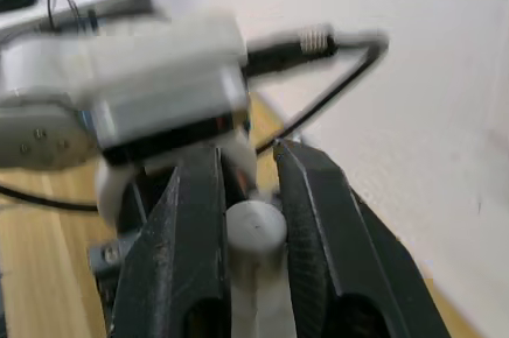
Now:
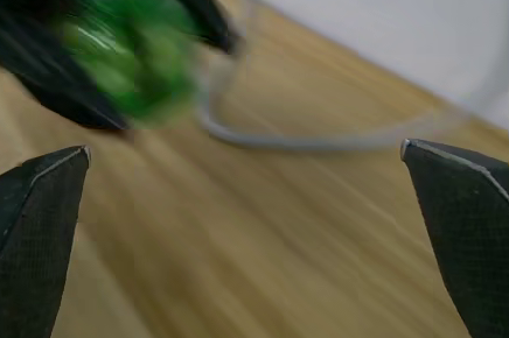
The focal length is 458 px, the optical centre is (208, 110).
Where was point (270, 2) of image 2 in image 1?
[311, 144]
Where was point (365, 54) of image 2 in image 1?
[391, 225]
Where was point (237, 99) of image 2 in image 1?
hidden
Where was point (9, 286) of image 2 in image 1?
on the gripper
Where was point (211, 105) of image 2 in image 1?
hidden
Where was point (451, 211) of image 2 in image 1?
on the gripper
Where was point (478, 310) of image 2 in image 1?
on the gripper
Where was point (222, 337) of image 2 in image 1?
out of view
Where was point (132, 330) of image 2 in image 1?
out of view
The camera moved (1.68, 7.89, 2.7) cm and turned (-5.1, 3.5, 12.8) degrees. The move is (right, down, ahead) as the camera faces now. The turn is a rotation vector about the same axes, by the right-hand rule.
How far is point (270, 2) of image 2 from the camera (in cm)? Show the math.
In image 1: (311, 144)
Lens distortion: small
Corrected for the turn = (311, 144) rotated by (5.1, -3.5, -12.8) degrees = (283, 83)
Disparity in y = 83 − 2 = 81 px
Pixels from centre = 83 − 110 = -27 px
Depth = (focal length × move down − pixels from centre × move ahead) / disparity = (458 × 7.89 − (-27) × 2.7) / 81 = (3613.62 − (-72.9)) / 81 = 3686.52 / 81 = 45.5 cm
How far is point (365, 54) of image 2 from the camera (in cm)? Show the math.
In image 1: (391, 225)
Lens distortion: small
Corrected for the turn = (391, 225) rotated by (5.1, -3.5, -12.8) degrees = (373, 142)
Disparity in y = 142 − 54 = 88 px
Pixels from centre = 142 − 110 = 32 px
Depth = (focal length × move down − pixels from centre × move ahead) / disparity = (458 × 7.89 − 32 × 2.7) / 88 = (3613.62 − 86.4) / 88 = 3527.22 / 88 = 40.1 cm
